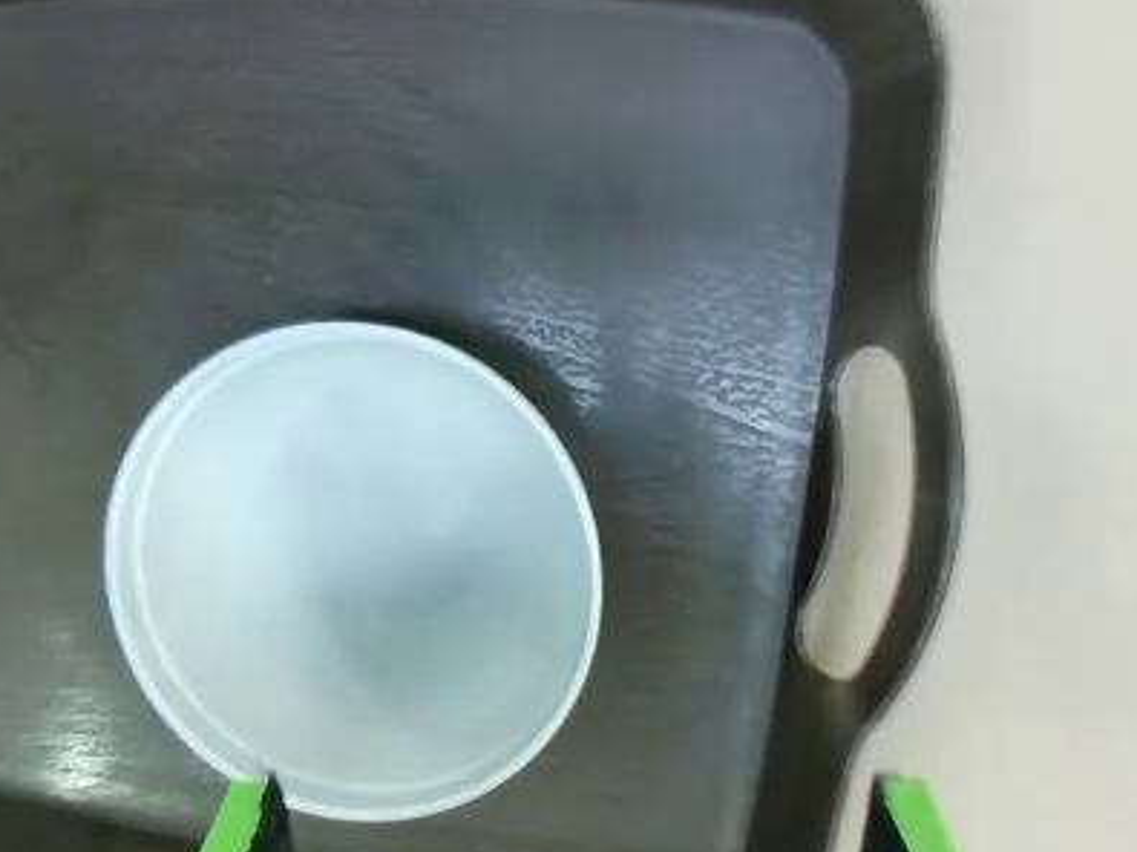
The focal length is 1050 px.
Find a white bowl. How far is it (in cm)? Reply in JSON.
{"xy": [355, 568], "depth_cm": 27.0}
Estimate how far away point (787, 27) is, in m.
0.246
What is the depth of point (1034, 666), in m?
0.278
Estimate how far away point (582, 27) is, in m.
0.251
